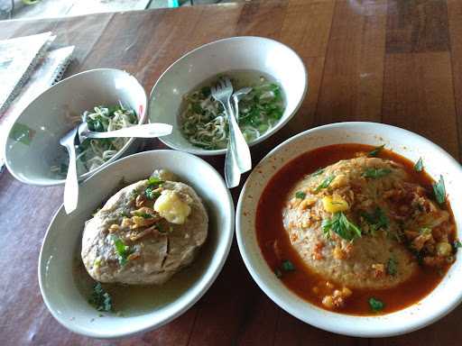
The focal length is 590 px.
- Quick check: the bowl rim at (176, 312) wider than 3.1 in?
- Yes.
- Please work out how wide the white ceramic bowl at (71, 241) is.
- 7.3 in.
- If you measured from the camera, would the white ceramic bowl at (71, 241) or the spicy red soup be closer?
- The spicy red soup.
- Estimate the spicy red soup's real width, not how big it looks in the image.
- 6.3 in.
- What depth would a depth sensor at the camera report for the bowl of noodles at (244, 72)?
- 26.3 in.
- Estimate how far from the lens the bowl rim at (176, 312) is.
- 17.6 in.
